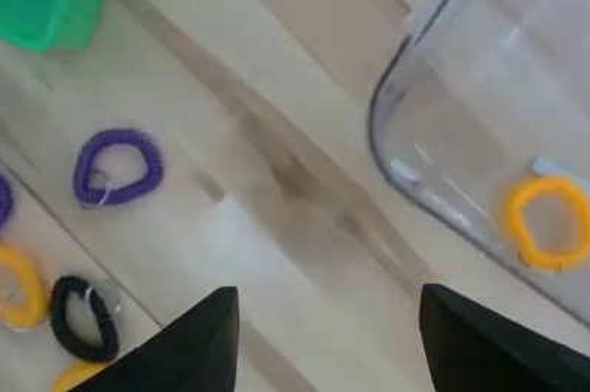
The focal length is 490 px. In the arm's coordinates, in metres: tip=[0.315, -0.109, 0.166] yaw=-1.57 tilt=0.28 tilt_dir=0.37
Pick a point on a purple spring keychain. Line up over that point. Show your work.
Purple spring keychain: at (92, 196)
Going straight down, the gripper lands at: (343, 232)
Error right in the picture ≈ -0.146 m
Error up in the picture ≈ 0.020 m
Picture right, in the arm's axes = (cos(yaw), sin(yaw)) = (cos(-1.57), sin(-1.57)) = (0.001, -1.000)
Picture up, in the arm's axes = (-sin(yaw), cos(yaw)) = (1.000, 0.001)
Move = error right × picture right + error up × picture up = -0.146 × (0.001, -1.000) + 0.020 × (1.000, 0.001) = (0.020, 0.146) m
Goal = tip + move = (0.315, -0.109) + (0.020, 0.146) = (0.335, 0.037) m
Length of the move = √(0.020² + 0.146²) = 0.147 m
Lined up already (within 0.02 m)? 0.147 ≥ 0.02, so no
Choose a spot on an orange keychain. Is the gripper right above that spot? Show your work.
Orange keychain: at (552, 186)
Going straight down, the gripper lands at: (343, 232)
Error right in the picture ≈ 0.118 m
Error up in the picture ≈ 0.027 m
Picture right, in the arm's axes = (cos(yaw), sin(yaw)) = (cos(-1.57), sin(-1.57)) = (0.001, -1.000)
Picture up, in the arm's axes = (-sin(yaw), cos(yaw)) = (1.000, 0.001)
Move = error right × picture right + error up × picture up = 0.118 × (0.001, -1.000) + 0.027 × (1.000, 0.001) = (0.027, -0.118) m
Goal = tip + move = (0.315, -0.109) + (0.027, -0.118) = (0.342, -0.227) m
Length of the move = √(0.027² + (-0.118)²) = 0.121 m
Lined up (within 0.02 m)? 0.121 ≥ 0.02, so no
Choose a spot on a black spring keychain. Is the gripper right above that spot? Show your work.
Black spring keychain: at (98, 355)
Going straight down, the gripper lands at: (343, 232)
Error right in the picture ≈ -0.146 m
Error up in the picture ≈ -0.076 m
Picture right, in the arm's axes = (cos(yaw), sin(yaw)) = (cos(-1.57), sin(-1.57)) = (0.001, -1.000)
Picture up, in the arm's axes = (-sin(yaw), cos(yaw)) = (1.000, 0.001)
Move = error right × picture right + error up × picture up = -0.146 × (0.001, -1.000) + (-0.076) × (1.000, 0.001) = (-0.076, 0.146) m
Goal = tip + move = (0.315, -0.109) + (-0.076, 0.146) = (0.239, 0.037) m
Length of the move = √((-0.076)² + 0.146²) = 0.165 m
Lined up (within 0.02 m)? 0.165 ≥ 0.02, so no
